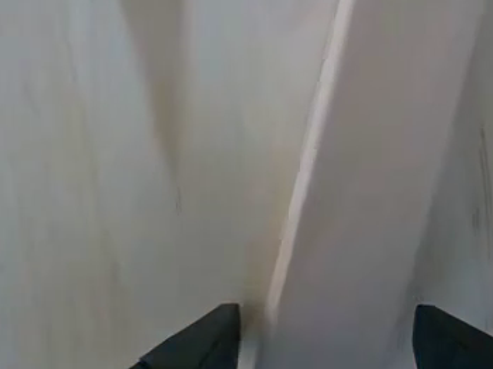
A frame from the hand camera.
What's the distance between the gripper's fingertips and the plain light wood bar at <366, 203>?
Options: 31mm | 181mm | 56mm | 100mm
31mm
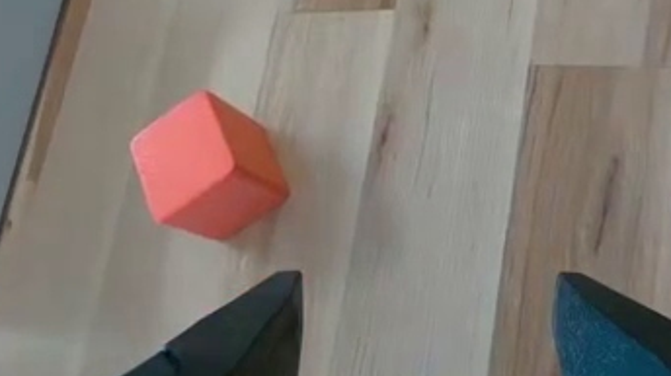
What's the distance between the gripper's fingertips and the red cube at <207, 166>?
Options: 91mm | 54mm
91mm
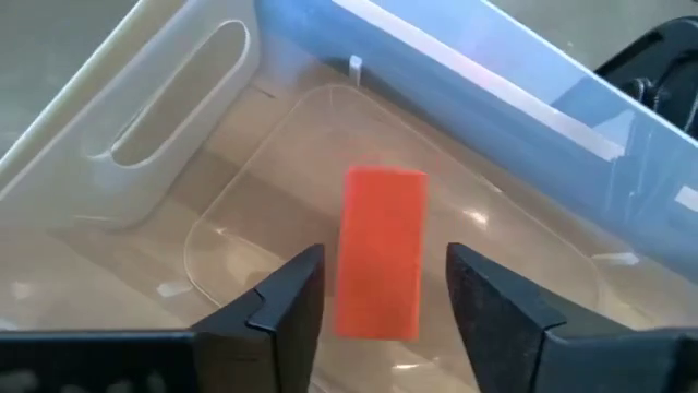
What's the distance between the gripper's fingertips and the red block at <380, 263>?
4mm
